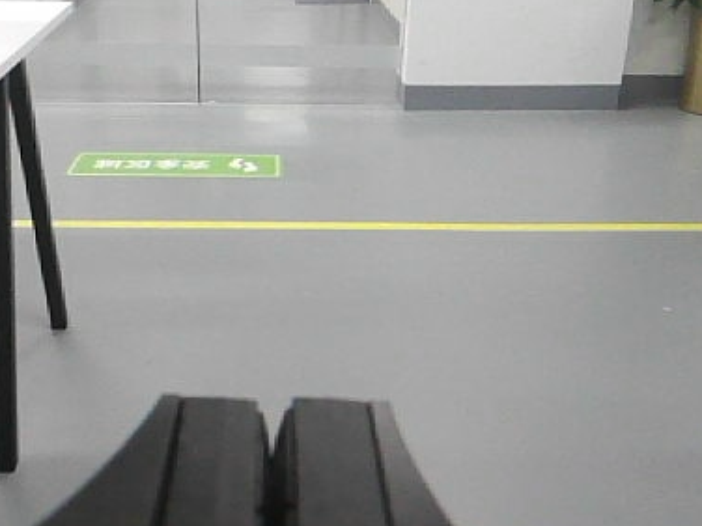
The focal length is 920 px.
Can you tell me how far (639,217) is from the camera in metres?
3.046

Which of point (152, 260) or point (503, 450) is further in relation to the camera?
point (152, 260)

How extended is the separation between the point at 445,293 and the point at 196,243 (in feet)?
2.518

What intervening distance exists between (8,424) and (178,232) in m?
1.256

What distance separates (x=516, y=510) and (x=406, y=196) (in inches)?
66.68

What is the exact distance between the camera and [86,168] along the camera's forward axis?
335.8 cm

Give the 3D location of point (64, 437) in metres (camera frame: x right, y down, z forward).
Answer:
(-0.548, 0.335, 1.724)

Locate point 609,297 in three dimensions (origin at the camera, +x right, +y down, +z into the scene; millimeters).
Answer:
(664, 90, 2487)

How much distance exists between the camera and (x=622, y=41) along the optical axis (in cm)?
432.2

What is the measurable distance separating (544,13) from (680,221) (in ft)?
5.040

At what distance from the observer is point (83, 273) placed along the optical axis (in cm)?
248.2

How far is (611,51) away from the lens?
4.322 metres

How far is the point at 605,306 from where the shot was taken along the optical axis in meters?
2.434

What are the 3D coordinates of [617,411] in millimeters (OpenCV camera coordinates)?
(534, 301, 1947)

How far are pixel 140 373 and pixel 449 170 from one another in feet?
5.971

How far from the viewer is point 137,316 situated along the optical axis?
223.8 centimetres

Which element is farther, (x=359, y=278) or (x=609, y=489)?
(x=359, y=278)

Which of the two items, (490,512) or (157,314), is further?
(157,314)

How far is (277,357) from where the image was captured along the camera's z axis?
2064mm

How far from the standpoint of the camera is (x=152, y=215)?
2886 millimetres

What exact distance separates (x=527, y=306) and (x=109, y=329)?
1054 mm
